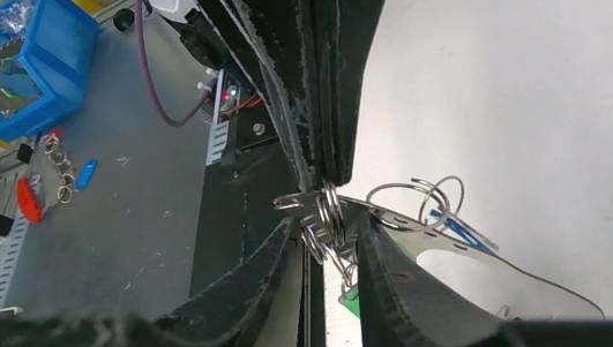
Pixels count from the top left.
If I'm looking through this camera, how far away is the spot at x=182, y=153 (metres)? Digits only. 0.618
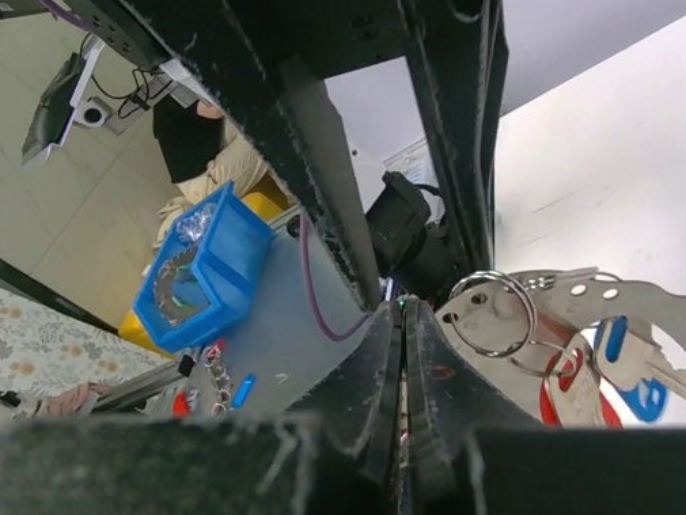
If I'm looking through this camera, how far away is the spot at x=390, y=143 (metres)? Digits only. 0.828
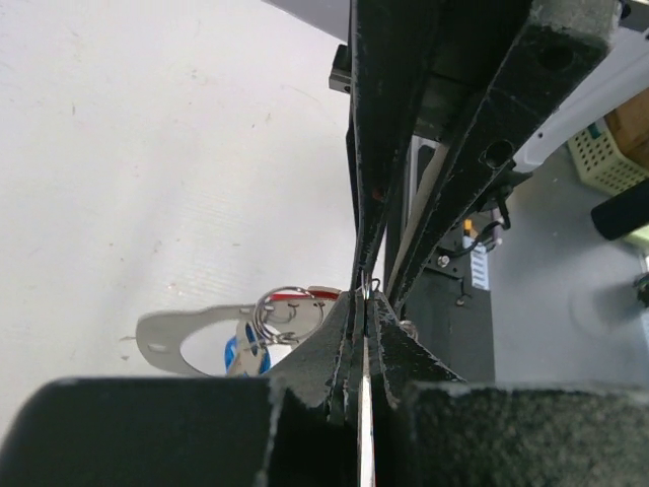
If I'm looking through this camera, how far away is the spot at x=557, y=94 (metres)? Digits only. 0.111
